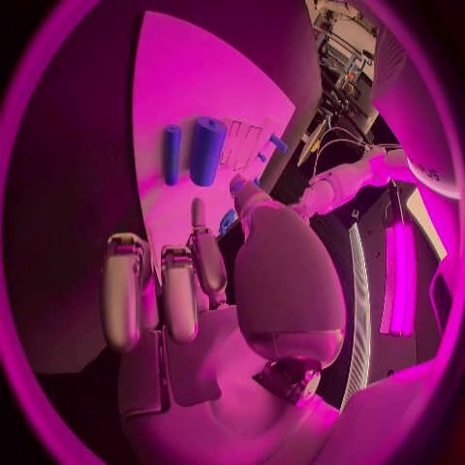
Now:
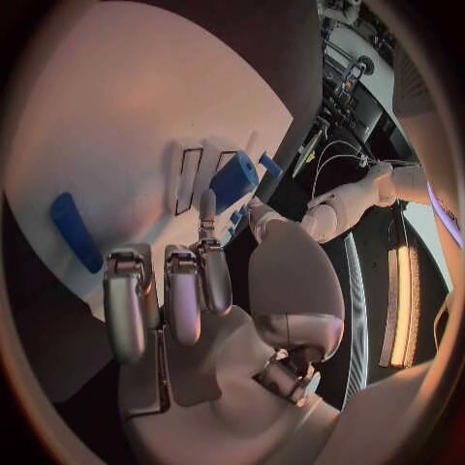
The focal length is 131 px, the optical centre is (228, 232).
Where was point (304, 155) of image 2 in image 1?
[309, 144]
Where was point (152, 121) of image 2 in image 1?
[217, 101]
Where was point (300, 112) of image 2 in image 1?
[302, 102]
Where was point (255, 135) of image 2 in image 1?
[267, 118]
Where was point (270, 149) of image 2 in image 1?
[278, 131]
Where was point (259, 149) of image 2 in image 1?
[269, 130]
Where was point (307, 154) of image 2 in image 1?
[312, 143]
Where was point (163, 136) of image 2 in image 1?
[220, 110]
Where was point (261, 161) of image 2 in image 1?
[270, 139]
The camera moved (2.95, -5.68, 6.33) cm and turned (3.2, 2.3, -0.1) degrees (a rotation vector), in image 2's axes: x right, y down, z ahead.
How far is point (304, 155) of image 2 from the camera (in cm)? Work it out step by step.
Same point in image 1: (309, 144)
Lens distortion: too large to triangulate
Depth ≈ 133.9 cm
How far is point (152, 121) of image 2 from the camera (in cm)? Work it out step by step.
Same point in image 1: (217, 101)
Lens distortion: too large to triangulate
Depth ≈ 6.1 cm
